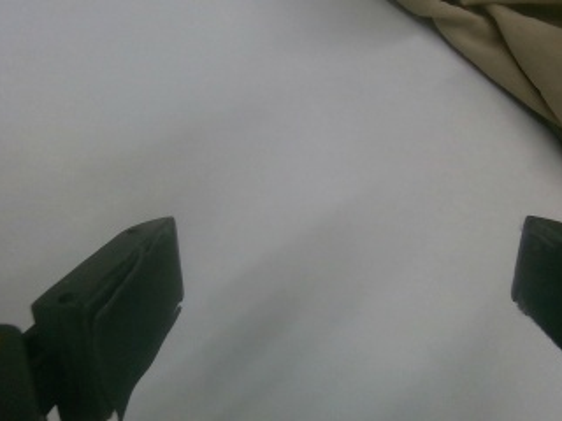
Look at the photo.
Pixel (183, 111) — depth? Around 201mm.
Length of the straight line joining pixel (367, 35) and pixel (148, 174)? Around 174mm.
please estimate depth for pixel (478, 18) Around 247mm.
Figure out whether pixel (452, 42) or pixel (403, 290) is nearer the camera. Pixel (403, 290).
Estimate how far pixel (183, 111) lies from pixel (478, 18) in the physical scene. Around 206mm.
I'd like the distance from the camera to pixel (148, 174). Around 180mm.
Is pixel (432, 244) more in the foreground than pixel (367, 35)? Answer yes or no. Yes.
